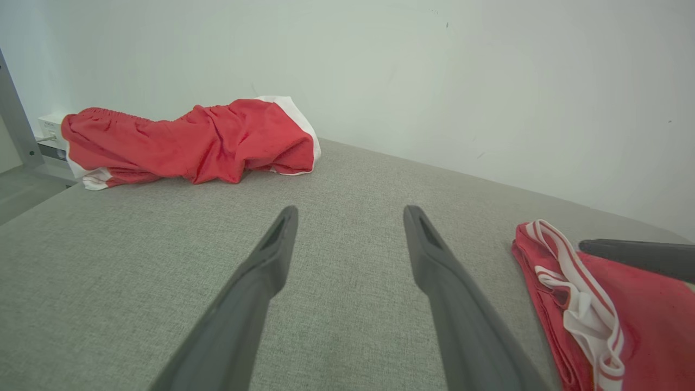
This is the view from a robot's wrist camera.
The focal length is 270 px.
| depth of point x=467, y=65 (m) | 0.550 |
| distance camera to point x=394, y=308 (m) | 0.212 |
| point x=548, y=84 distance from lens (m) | 0.546 |
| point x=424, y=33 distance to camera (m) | 0.533 |
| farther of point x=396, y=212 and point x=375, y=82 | point x=375, y=82 |
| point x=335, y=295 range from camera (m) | 0.211 |
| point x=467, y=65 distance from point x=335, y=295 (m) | 0.571 |
